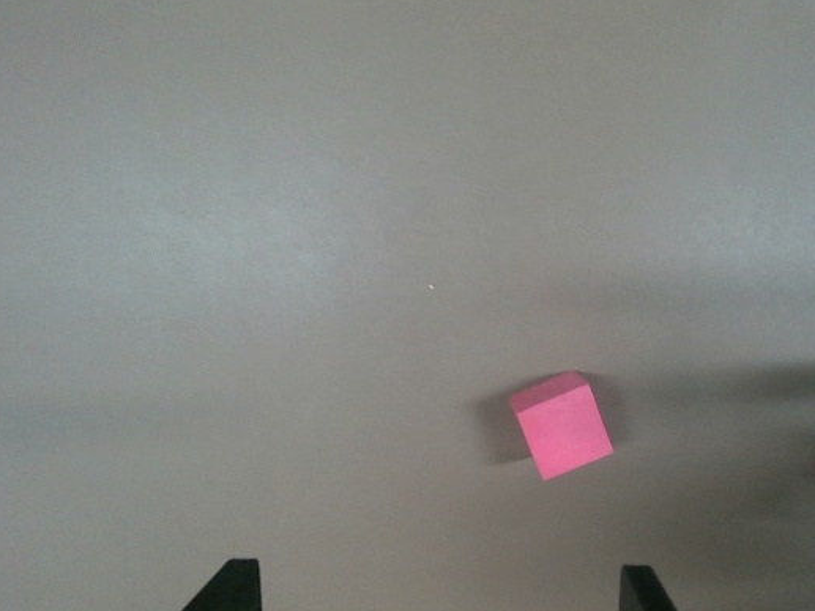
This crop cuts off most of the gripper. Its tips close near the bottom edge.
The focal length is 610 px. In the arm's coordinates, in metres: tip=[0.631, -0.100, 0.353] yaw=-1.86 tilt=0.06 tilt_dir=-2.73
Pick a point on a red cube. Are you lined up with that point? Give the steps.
Red cube: pixel (561, 424)
Spot straight below the gripper: (451, 385)
Error right in the image: about 0.084 m
Error up in the image: about -0.023 m
Image right, in the arm's axes = (cos(yaw), sin(yaw)) = (cos(-1.86), sin(-1.86)) = (-0.285, -0.958)
Image up, in the arm's axes = (-sin(yaw), cos(yaw)) = (0.958, -0.285)
Move = error right * image right + error up * image up = 0.084 * (-0.285, -0.958) + (-0.023) * (0.958, -0.285) = (-0.046, -0.074) m
Target = tip + move = (0.631, -0.100) + (-0.046, -0.074) = (0.585, -0.174) m
Length of the move = sqrt((-0.046)^2 + (-0.074)^2) = 0.087 m
Lined up (within 0.02 m)? 0.087 >= 0.02, so no
